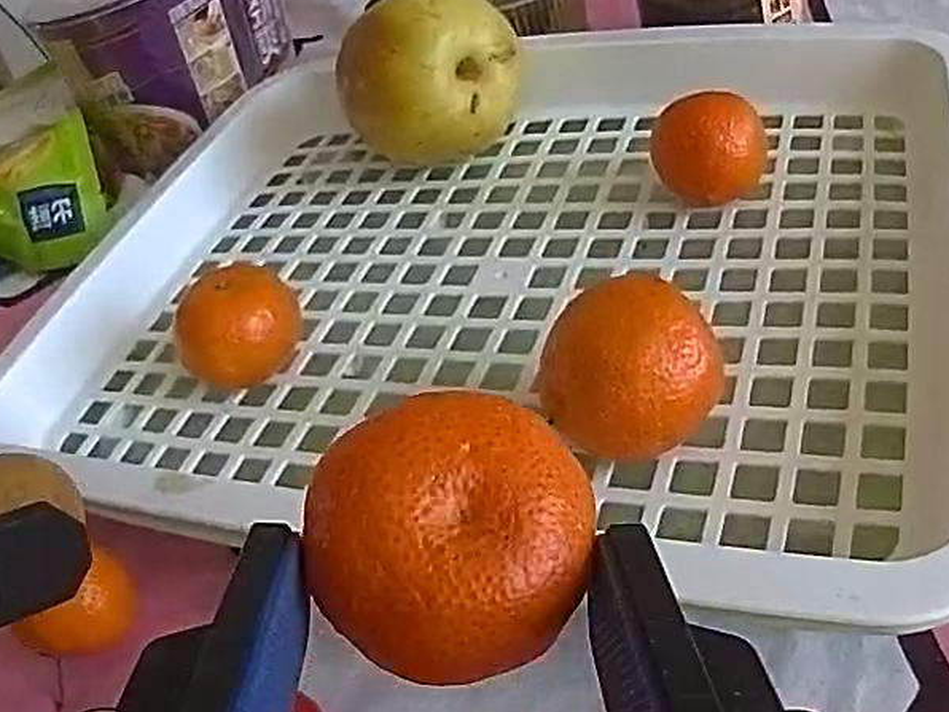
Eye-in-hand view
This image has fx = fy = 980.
[request] The large orange @ 448,518: which way does the tangerine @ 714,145 have to move to get there, right or left?
A) right
B) left
[reply] B)
[request] Versus the tangerine, is the white slotted tray @ 863,469 further right or further left in the image?
A) right
B) left
[reply] A)
[request] From the white slotted tray @ 863,469, is the tangerine down or up in the frame?
A) down
B) up
[reply] B)
[request] Would a 2 cm gap between the fingers be too small for the large orange @ 448,518?
A) Yes
B) No
[reply] A)
[request] Using the tangerine as the origin, is the large orange @ 448,518 up or down along the image's vertical axis?
A) up
B) down
[reply] B)
